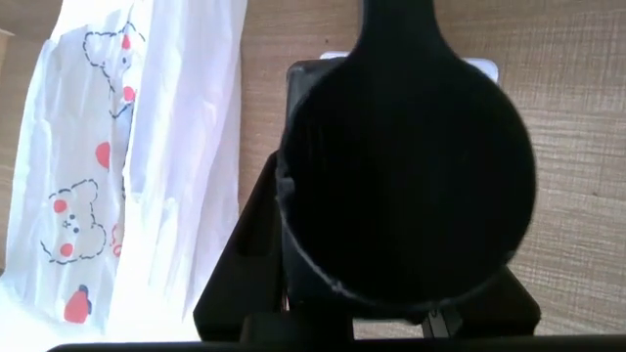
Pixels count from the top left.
[request] Can you tell me whether point (214, 255) or point (169, 264) is closer to the camera? Format: JSON
[reply] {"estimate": "point (169, 264)"}
[request] whats closer to the camera point (152, 19) or point (169, 310)
Format: JSON
[reply] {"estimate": "point (152, 19)"}
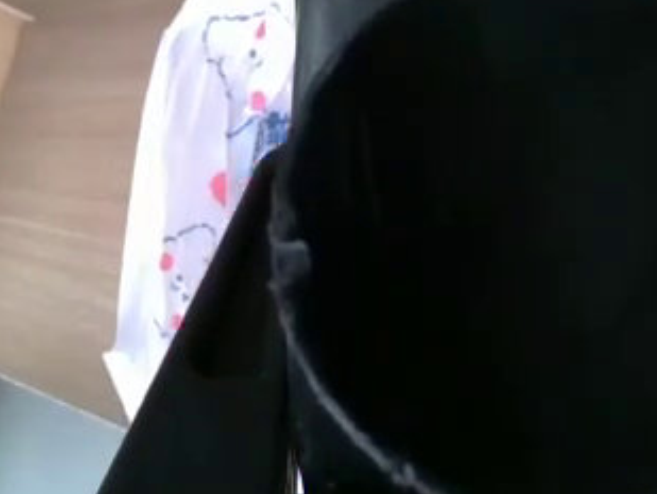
[request] Can you tell me whether point (160, 258) or point (109, 20) is closer to the camera? Format: JSON
[reply] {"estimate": "point (160, 258)"}
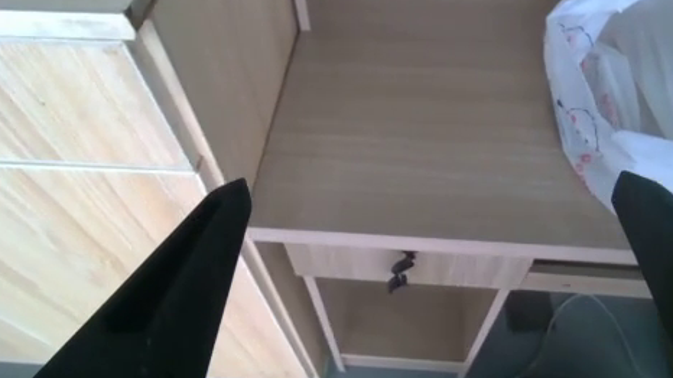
[request] Can you tell me whether point (240, 101) or point (357, 90) is closer to the camera? Format: JSON
[reply] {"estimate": "point (240, 101)"}
